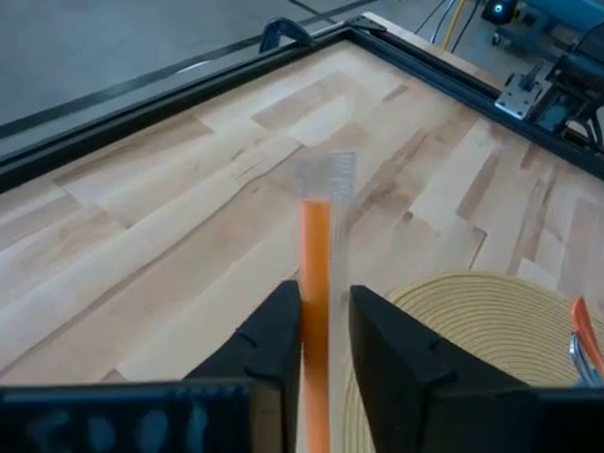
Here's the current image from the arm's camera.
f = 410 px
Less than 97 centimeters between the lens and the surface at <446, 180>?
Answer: Yes
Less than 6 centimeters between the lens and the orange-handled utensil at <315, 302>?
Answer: No
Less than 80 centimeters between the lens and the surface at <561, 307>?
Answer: Yes
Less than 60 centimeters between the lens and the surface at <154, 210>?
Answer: Yes
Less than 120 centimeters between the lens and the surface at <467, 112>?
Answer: Yes
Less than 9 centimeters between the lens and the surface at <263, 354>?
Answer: Yes
